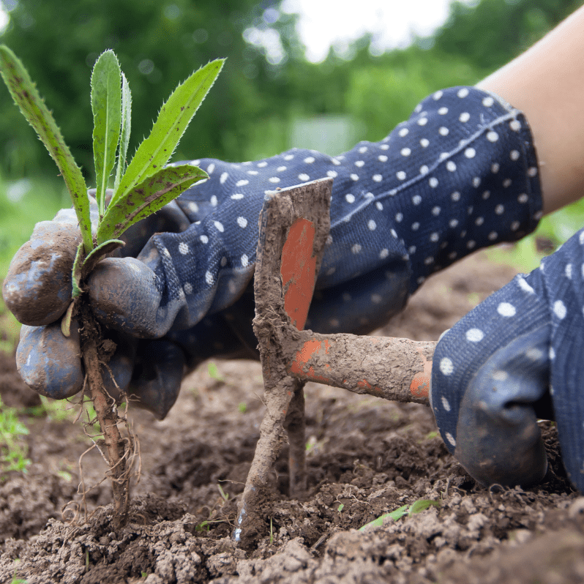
width across the glove cuff seen at (461, 178) (inches) ... 4.1
width across the garden hand hoe (inches) ... 2.5
grip width for the blue polka dot glove seen at (365, 250) (inches) ... 3.5
the green seedling seen at (114, 210) len (inches) ... 6.4
distance from the plant root seen at (105, 413) to the blue polka dot glove seen at (365, 250) (inches) ... 5.2
which farther the green seedling seen at (114, 210) vs the blue polka dot glove seen at (365, 250) ... blue polka dot glove
